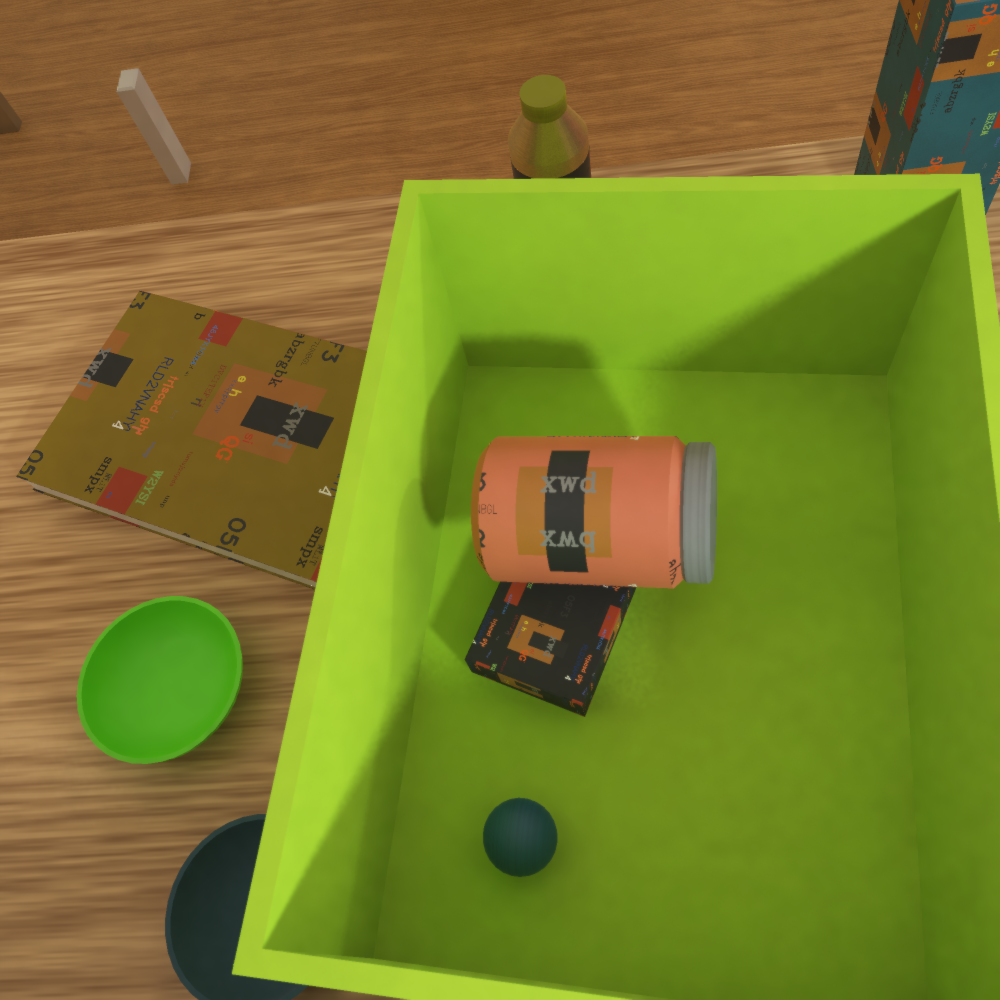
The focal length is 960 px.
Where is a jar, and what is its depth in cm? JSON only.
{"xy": [596, 510], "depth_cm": 48.4}
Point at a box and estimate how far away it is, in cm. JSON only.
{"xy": [550, 639], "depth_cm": 55.0}
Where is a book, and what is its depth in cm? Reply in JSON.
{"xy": [208, 434], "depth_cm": 65.8}
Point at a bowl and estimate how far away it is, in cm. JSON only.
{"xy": [159, 680], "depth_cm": 59.9}
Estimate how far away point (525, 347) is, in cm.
64.8
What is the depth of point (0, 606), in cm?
64.4
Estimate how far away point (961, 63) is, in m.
0.537
